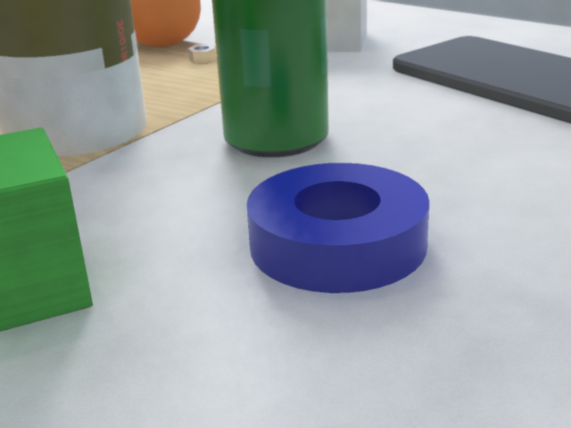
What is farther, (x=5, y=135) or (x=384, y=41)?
(x=384, y=41)

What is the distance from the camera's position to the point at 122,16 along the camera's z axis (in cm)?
37.3

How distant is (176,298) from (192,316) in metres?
0.013

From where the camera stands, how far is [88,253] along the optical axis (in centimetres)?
29.4

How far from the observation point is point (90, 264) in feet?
0.942

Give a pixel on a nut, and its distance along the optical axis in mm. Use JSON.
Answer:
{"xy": [202, 53], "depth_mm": 506}

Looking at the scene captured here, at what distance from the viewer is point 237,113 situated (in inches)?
14.16

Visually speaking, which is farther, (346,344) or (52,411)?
(346,344)

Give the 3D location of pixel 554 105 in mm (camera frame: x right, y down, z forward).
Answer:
(138, -56, 392)

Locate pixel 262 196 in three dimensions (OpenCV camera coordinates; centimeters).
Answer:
(-0.9, -0.7, 28.8)

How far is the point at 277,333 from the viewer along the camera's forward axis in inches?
9.59

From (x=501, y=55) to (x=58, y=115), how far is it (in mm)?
267

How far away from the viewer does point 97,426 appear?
8.27 inches

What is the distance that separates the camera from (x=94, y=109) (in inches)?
14.70

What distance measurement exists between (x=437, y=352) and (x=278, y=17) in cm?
17.0

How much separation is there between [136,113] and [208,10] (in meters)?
0.283

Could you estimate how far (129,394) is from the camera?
221 mm

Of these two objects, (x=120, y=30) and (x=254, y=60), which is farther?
(x=120, y=30)
